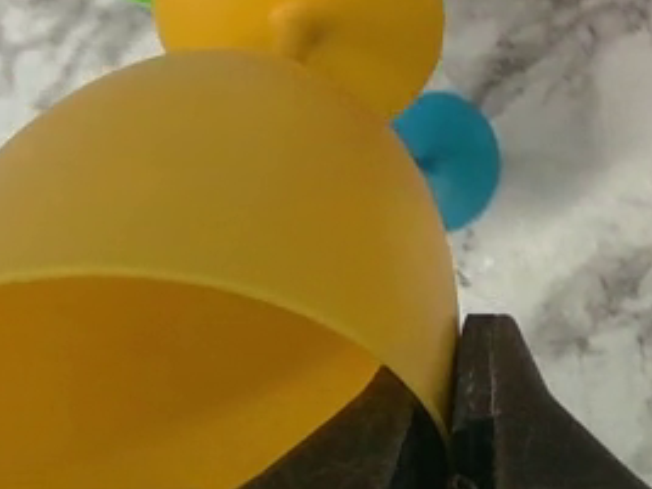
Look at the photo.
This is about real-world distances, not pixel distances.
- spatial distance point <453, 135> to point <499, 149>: 1 inch.
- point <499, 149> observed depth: 19 inches.
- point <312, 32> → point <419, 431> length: 6 inches.
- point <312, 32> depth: 9 inches.
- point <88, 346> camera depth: 7 inches.
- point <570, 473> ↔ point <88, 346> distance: 4 inches.
